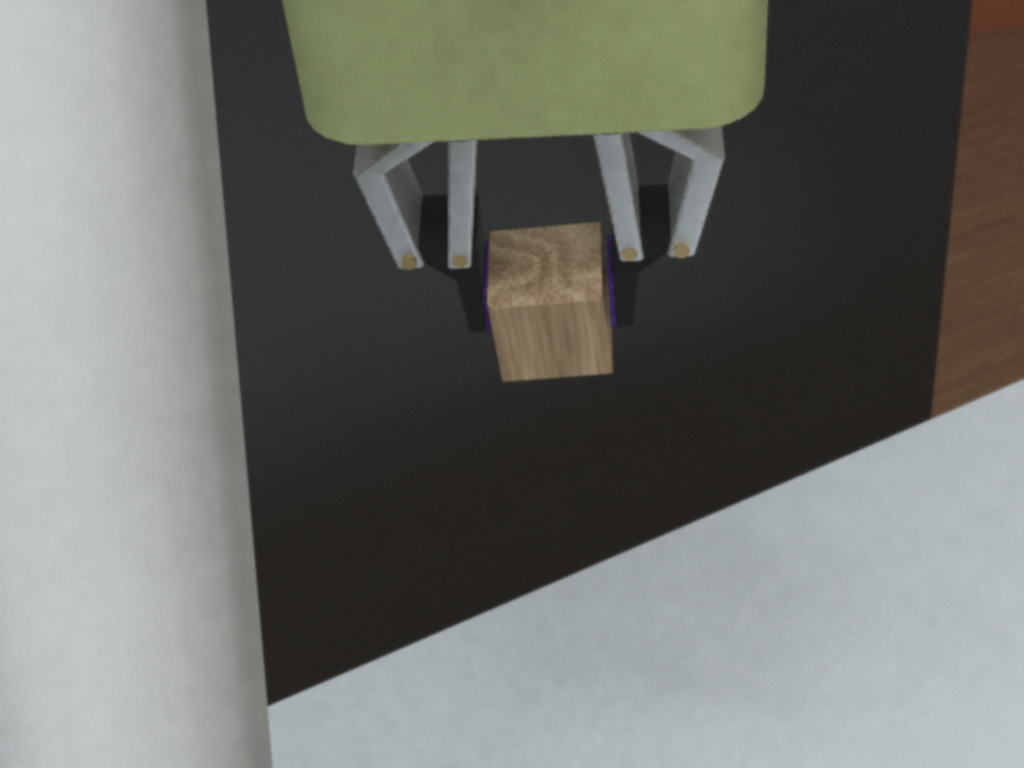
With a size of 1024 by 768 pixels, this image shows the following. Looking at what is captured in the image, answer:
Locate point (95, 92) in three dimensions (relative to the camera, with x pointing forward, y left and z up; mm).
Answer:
(203, 50, 35)

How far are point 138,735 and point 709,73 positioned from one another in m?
0.25

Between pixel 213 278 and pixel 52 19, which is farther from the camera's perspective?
pixel 213 278

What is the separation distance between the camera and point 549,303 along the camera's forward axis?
0.50m

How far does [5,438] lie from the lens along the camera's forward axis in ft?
0.72

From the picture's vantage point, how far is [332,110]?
444 millimetres

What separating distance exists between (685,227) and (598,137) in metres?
0.04

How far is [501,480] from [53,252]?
723mm

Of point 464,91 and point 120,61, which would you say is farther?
point 464,91

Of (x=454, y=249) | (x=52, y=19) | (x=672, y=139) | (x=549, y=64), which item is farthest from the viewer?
(x=454, y=249)

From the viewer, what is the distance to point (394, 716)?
736 mm

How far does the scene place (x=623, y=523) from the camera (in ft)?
3.27

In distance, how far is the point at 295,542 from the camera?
33.88 inches

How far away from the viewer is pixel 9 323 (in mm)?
212

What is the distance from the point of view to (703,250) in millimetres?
945

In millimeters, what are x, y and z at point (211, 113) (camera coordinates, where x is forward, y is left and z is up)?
(221, 39, 35)

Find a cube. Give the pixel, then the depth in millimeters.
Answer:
(550, 302), 502 millimeters

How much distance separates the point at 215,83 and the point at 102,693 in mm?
535
